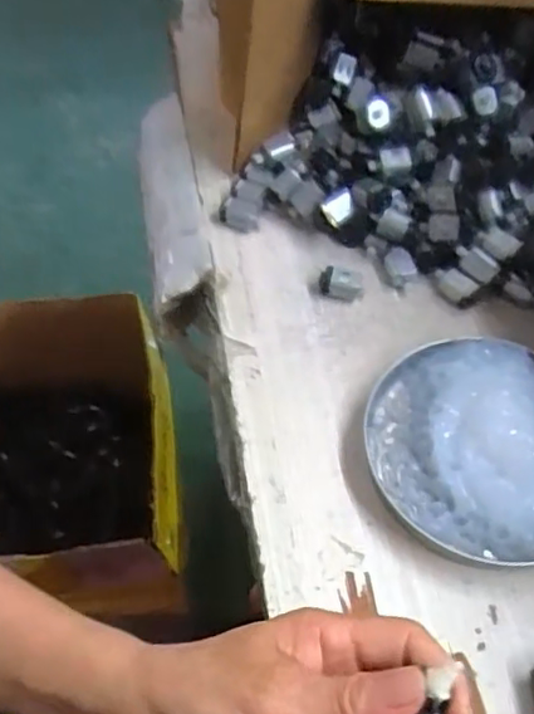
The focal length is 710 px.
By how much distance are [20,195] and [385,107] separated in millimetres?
1335

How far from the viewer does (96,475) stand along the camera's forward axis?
926 millimetres

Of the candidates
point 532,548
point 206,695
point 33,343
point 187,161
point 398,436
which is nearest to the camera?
point 206,695

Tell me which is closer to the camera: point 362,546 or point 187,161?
point 362,546

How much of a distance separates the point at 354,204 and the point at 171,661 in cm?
32.8

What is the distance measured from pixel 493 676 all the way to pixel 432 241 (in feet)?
0.911

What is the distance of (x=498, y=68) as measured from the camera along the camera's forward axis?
49.0cm

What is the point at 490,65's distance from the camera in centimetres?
48.8

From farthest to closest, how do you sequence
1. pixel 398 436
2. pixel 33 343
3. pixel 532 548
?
pixel 33 343 → pixel 398 436 → pixel 532 548

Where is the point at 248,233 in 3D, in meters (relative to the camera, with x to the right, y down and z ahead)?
(-0.014, -0.090, 0.529)

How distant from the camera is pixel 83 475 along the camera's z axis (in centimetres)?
92.5

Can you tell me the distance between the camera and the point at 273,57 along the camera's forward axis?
49.6 centimetres

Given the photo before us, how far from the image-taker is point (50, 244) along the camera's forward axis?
1476mm

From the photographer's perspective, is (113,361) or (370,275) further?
(113,361)

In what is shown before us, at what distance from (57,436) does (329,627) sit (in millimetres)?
731

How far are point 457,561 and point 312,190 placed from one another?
275 millimetres

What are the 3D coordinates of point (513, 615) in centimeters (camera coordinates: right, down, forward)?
(13.1, 13.7, 36.7)

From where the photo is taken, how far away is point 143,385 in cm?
92.8

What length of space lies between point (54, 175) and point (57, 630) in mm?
1526

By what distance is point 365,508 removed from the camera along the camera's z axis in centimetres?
40.1

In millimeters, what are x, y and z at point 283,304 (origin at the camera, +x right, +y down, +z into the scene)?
(11, -35, 485)

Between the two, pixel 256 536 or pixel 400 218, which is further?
pixel 400 218

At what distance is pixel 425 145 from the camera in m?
0.506
